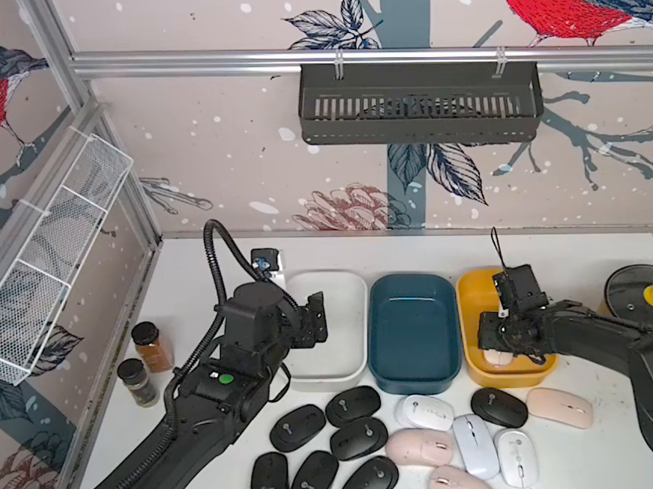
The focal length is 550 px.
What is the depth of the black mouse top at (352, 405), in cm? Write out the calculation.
Actual size ≈ 10.0 cm
Edge pixels: (327, 418), (378, 392)
Size in pixels = √((378 - 327)² + (418 - 392)²) = 57 px
Depth = focal length · actual size / size in pixels = 550 · 10.0 / 57 = 96.5 cm
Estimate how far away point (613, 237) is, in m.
1.226
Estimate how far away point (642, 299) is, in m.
0.942
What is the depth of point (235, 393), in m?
0.585
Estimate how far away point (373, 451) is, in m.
0.899
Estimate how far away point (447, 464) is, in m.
0.883
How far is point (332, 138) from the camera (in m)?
0.931
